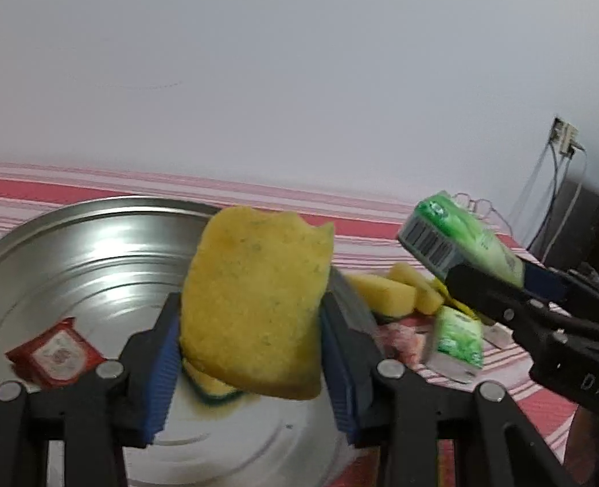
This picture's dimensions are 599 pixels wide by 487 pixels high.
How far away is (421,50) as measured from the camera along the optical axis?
0.510m

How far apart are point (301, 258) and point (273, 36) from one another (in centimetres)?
42.9

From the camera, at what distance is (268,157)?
21.04 inches

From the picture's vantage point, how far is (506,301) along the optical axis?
0.457 feet

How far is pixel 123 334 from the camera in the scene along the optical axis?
0.727ft

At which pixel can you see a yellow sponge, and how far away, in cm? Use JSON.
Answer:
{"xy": [261, 281], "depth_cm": 10.4}

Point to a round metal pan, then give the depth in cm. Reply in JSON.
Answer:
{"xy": [49, 258], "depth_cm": 20.8}

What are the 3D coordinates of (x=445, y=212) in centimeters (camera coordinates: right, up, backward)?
(7.5, 1.4, -16.8)

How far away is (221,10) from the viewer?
1.258 feet

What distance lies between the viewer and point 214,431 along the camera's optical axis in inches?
7.43

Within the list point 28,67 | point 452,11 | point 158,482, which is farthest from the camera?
point 452,11

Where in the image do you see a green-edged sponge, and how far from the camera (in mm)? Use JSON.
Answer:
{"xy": [210, 387], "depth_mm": 212}

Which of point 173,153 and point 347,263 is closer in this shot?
point 347,263

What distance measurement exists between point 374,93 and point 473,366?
434mm

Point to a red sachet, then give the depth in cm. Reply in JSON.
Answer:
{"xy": [57, 353], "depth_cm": 16.1}

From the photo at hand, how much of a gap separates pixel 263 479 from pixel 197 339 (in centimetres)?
13.4

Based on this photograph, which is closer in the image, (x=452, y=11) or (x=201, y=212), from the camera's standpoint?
(x=201, y=212)

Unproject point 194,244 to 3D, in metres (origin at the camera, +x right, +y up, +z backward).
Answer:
(-0.089, -0.001, -0.291)

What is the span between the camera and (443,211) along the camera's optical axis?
0.553 feet

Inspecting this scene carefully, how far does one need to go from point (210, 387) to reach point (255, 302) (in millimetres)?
142

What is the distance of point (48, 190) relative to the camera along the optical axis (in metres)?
0.349
